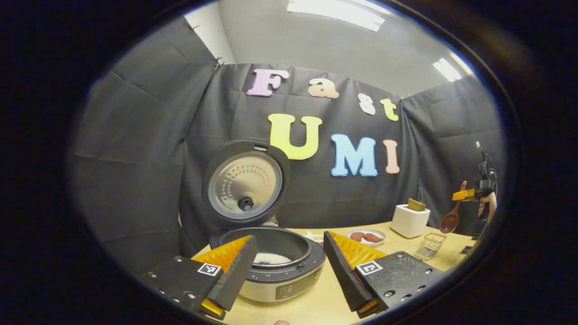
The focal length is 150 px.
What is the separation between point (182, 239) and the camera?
562mm

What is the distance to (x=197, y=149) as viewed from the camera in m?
0.74

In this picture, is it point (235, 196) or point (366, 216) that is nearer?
point (235, 196)

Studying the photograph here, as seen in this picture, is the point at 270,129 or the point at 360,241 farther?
the point at 270,129

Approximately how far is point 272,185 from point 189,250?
0.78 metres

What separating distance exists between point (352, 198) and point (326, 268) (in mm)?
646

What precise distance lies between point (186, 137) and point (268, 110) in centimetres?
57.6

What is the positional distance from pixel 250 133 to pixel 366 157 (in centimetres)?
83.1

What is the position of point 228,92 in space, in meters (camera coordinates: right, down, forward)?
(-0.435, -0.596, 0.863)

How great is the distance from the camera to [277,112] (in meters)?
0.90

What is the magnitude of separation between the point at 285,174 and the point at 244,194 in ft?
0.46

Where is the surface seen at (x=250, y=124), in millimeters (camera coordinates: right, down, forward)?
(-242, -288, 861)

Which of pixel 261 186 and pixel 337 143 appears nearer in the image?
pixel 261 186

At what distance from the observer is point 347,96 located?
3.214 feet

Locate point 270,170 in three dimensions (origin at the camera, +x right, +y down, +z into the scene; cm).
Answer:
(-5.1, 2.0, 41.0)

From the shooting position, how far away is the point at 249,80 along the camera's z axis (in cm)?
91.3

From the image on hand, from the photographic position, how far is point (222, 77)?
0.87 meters

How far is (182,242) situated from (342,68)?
2367 mm

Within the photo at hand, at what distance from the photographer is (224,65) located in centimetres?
89.7

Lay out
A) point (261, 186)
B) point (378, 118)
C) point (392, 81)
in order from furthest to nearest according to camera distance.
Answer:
point (392, 81) > point (378, 118) > point (261, 186)

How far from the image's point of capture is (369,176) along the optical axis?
939 mm

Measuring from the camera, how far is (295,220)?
33.33 inches

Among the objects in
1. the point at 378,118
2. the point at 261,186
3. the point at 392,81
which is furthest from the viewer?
the point at 392,81
